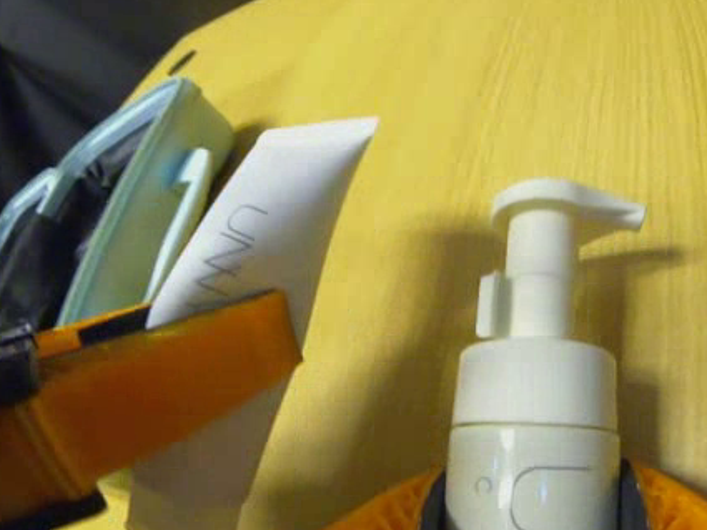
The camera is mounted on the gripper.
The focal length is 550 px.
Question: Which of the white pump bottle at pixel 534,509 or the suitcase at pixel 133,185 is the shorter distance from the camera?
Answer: the white pump bottle

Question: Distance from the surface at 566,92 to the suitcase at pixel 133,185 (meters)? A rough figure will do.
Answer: roughly 0.29 m

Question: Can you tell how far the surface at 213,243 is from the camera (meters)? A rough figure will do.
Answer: roughly 0.17 m

